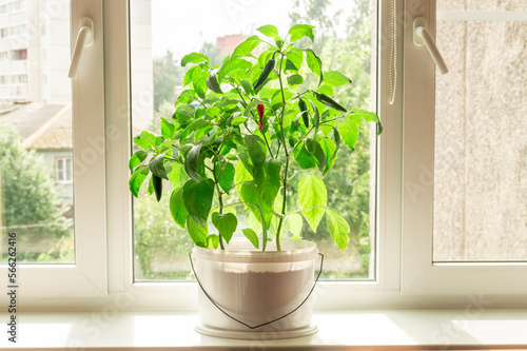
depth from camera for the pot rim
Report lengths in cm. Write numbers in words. one hundred twenty-four centimetres
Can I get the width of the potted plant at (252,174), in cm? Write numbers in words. thirty-nine centimetres
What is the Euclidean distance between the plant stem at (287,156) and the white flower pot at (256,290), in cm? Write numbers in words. twenty-one centimetres
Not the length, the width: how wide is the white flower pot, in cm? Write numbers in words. seventeen centimetres
